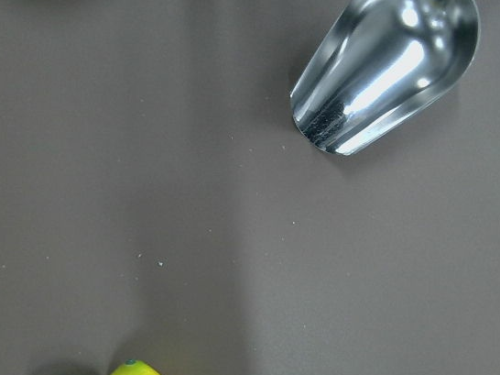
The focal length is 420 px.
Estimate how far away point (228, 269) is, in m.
0.360
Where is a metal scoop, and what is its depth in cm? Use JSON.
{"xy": [401, 44], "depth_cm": 31.5}
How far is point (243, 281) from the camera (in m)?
0.359
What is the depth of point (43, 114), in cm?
36.7
